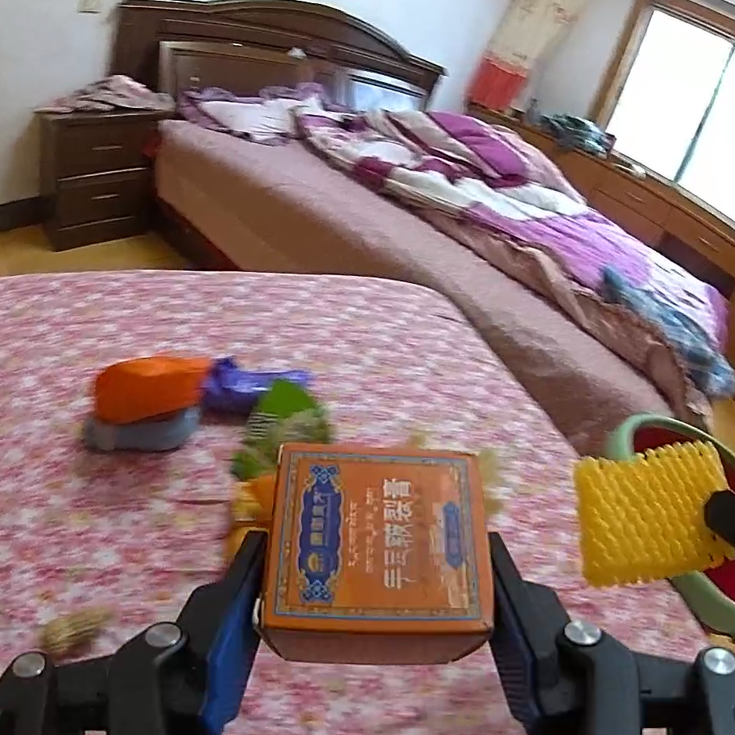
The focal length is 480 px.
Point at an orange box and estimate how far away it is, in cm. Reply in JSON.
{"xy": [376, 552], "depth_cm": 9.8}
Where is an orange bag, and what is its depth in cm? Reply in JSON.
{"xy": [151, 386], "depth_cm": 23.1}
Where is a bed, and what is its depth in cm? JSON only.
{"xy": [462, 238], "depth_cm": 109.5}
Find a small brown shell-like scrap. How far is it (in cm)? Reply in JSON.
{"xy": [76, 630], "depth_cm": 16.6}
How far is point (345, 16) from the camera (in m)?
1.84
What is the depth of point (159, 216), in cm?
160.8
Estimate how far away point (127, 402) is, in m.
0.23
